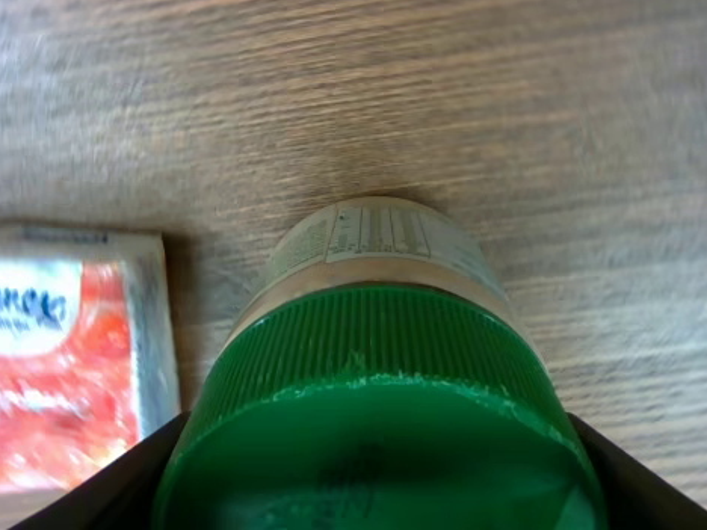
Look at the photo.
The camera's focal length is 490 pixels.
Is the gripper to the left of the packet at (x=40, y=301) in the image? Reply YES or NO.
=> NO
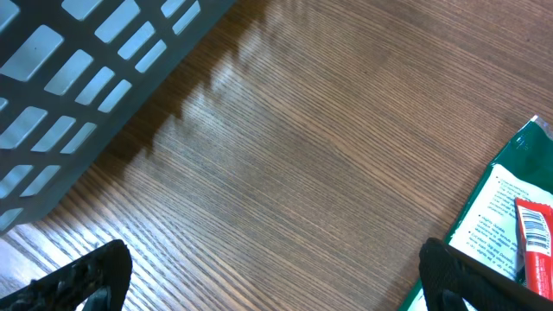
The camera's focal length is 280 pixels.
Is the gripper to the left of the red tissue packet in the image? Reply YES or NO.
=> YES
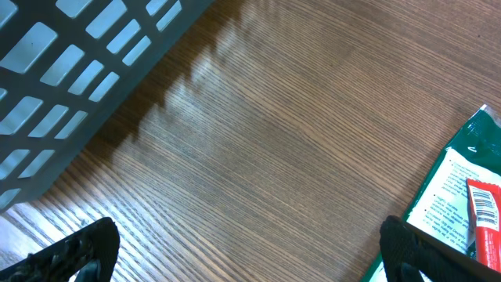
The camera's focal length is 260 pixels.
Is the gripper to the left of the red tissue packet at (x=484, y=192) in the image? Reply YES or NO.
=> YES
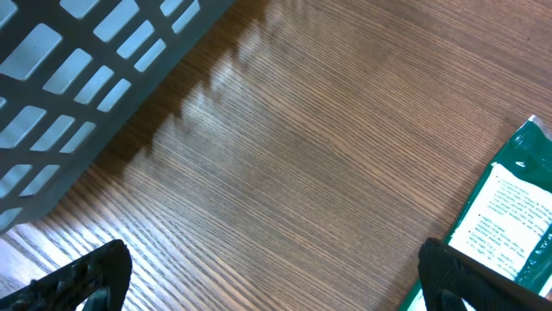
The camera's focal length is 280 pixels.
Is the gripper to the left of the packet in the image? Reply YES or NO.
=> YES
